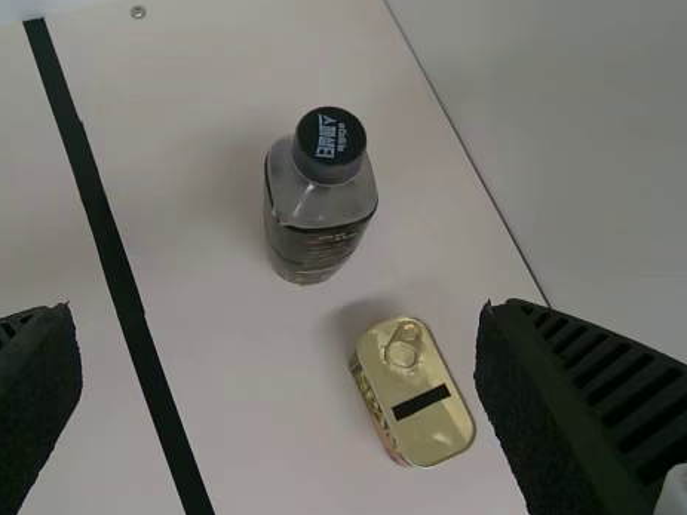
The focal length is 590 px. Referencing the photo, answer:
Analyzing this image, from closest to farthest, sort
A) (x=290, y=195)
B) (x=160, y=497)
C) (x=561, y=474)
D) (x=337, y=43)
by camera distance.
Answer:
(x=561, y=474) → (x=290, y=195) → (x=160, y=497) → (x=337, y=43)

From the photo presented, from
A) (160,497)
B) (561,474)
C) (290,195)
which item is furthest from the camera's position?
(160,497)

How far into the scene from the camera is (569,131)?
405 mm

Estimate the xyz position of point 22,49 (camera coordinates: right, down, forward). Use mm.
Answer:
(-277, -180, 496)

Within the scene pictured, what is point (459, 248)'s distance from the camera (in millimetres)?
488

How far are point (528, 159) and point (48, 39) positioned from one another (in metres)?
0.42

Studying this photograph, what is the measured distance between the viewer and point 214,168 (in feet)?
1.58

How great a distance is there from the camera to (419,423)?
15.20 inches

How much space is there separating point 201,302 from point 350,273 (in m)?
0.12

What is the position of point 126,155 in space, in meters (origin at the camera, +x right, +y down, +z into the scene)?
(-0.178, -0.084, 0.475)

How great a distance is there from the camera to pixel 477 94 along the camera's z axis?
1.597 feet

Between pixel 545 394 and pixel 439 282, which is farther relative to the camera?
pixel 439 282

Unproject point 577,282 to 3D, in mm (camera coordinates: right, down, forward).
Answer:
(177, 19, 446)

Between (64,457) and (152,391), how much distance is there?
2.86 inches

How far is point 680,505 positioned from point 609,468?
10mm

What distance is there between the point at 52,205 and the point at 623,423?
0.46m

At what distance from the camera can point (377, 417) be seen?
0.41 m

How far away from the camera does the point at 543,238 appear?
0.47 meters

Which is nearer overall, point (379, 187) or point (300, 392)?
point (300, 392)

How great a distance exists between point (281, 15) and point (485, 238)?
0.28 metres

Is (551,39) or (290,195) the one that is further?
(551,39)

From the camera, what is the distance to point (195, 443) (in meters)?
0.40

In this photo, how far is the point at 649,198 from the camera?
361 mm
